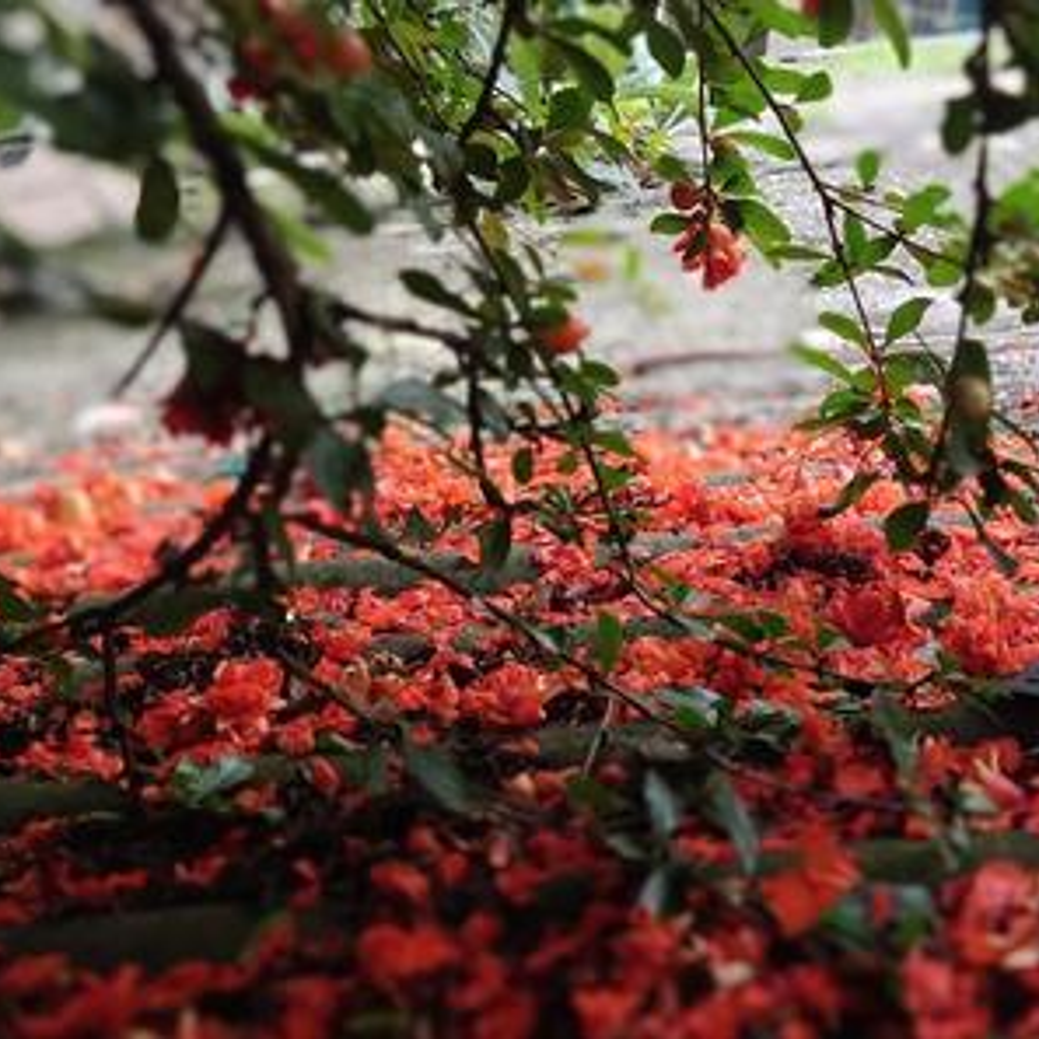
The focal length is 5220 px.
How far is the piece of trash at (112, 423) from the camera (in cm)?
326.0
